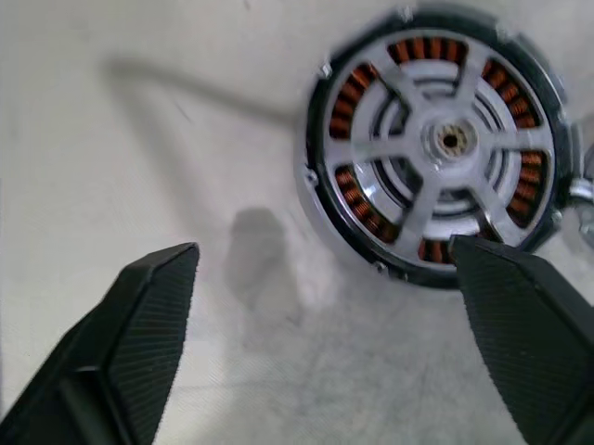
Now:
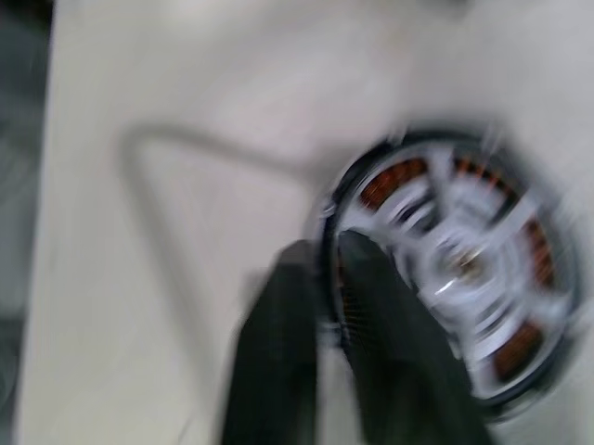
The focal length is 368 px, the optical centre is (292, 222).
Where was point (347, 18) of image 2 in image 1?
out of view
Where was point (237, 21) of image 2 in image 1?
out of view
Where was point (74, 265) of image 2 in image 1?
[14, 151]
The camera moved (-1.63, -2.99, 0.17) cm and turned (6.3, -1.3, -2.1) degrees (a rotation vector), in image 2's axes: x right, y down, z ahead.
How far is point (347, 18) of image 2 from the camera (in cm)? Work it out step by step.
Same point in image 1: out of view, so can't triangulate
Estimated depth ≈ 15.0 cm
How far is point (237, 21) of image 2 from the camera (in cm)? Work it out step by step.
Same point in image 1: out of view, so can't triangulate
Estimated depth ≈ 14.7 cm
